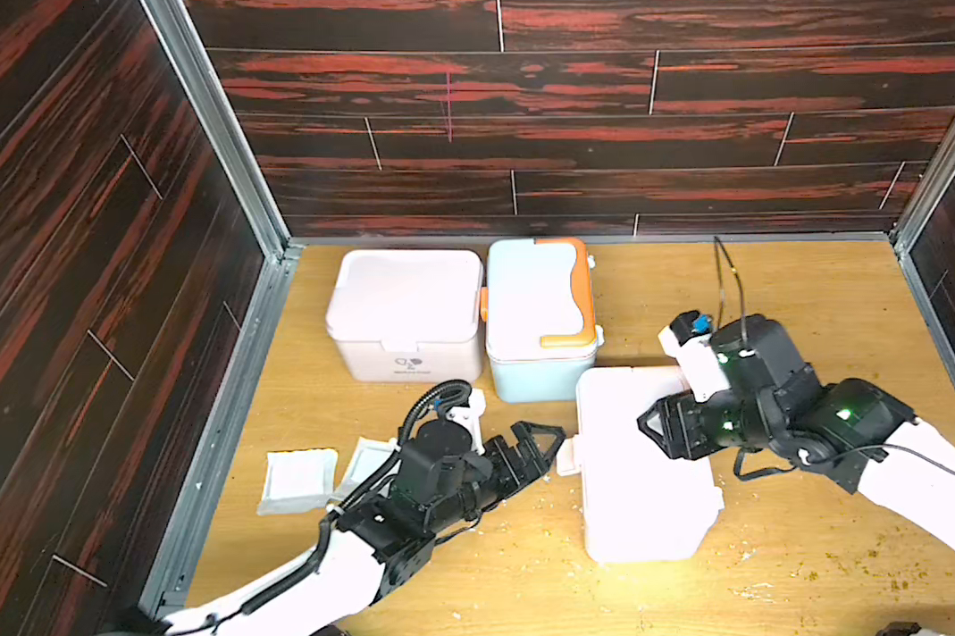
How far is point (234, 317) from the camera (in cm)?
112.5
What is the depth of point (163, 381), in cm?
92.5
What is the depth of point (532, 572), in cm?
85.6
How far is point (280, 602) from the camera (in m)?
0.50
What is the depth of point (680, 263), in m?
1.19
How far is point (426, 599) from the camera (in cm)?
84.0
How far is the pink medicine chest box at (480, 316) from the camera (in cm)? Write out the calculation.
Opposite edges: (478, 378), (481, 254)
True span ≈ 19.1 cm
Apparent span = √((481 - 478)² + (378 - 254)²) = 124 px
Focal length ≈ 650 px
Distance from the camera = focal length · true span / apparent span = 650 · 19.1 / 124 = 100.1 cm
